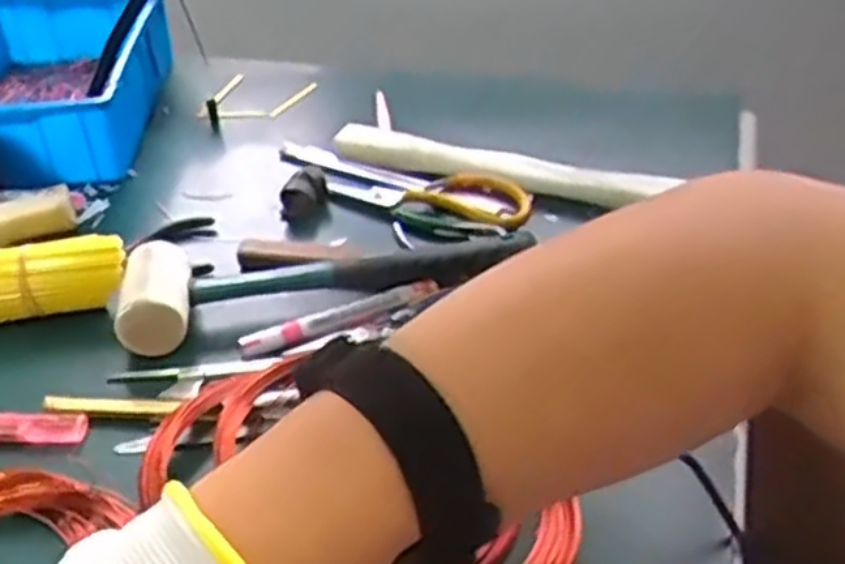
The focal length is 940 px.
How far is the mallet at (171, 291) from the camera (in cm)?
66.1
